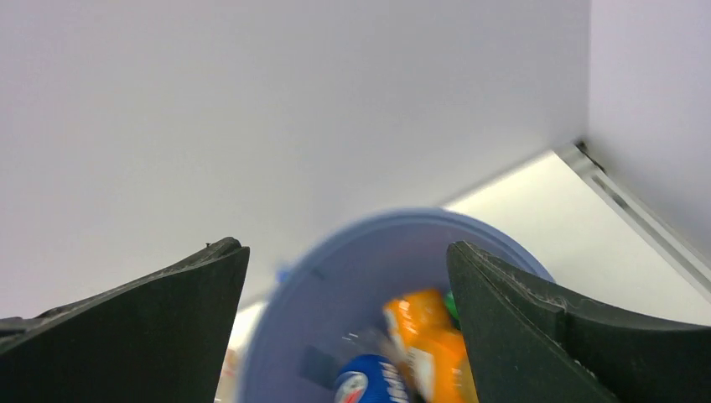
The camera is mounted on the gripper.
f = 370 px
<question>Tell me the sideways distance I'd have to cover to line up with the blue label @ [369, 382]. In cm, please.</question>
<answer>1.7 centimetres right</answer>
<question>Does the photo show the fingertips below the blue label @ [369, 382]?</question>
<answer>no</answer>
